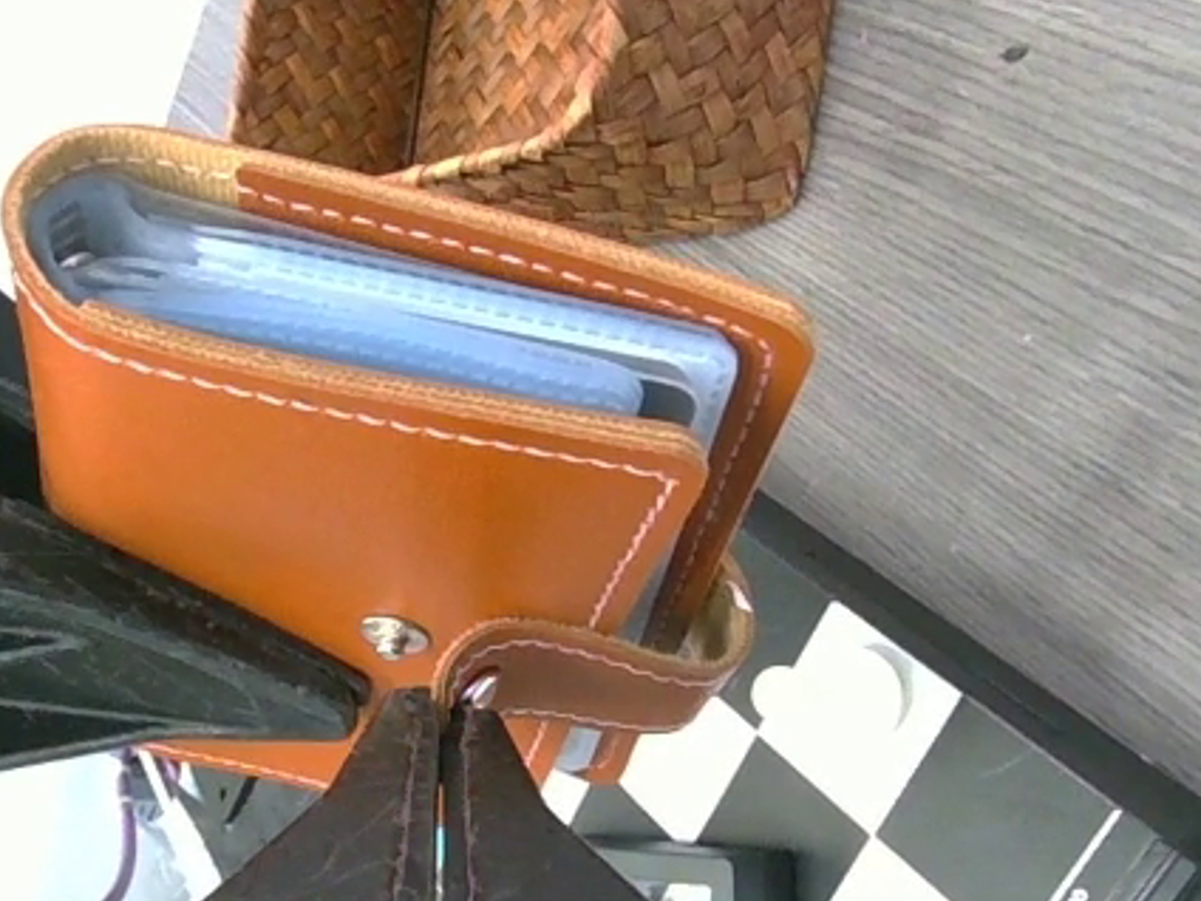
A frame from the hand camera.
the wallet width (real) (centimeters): 7.5
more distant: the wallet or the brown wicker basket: brown wicker basket
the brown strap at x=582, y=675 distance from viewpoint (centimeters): 13.7
